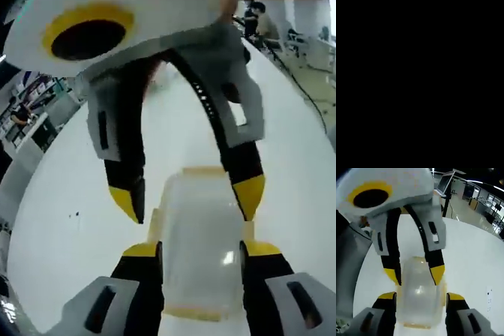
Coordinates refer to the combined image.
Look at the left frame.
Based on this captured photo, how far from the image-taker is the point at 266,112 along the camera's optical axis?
1.079 ft

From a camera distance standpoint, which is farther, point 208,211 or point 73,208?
point 73,208

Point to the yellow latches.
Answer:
[155,226]

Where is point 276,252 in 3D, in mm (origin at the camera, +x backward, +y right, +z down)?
(-64, 58, 48)

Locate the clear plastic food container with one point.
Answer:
(200, 245)

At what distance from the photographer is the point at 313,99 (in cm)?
126.1

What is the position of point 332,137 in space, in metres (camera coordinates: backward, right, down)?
(-0.212, 0.373, -0.074)

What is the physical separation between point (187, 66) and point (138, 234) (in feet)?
0.860

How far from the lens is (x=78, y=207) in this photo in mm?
357

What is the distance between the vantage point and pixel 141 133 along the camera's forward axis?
439 millimetres

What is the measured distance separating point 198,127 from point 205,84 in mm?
317

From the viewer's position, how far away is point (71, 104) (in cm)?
208.6

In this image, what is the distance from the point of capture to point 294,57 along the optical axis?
6.222 feet

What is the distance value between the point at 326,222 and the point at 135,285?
277 mm

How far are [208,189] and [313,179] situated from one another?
0.198 m

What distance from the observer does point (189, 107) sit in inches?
17.50

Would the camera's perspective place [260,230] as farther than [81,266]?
No

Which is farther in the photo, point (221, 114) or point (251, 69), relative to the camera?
point (251, 69)

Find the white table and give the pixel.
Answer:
(69, 234)

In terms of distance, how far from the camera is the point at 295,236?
0.162 m
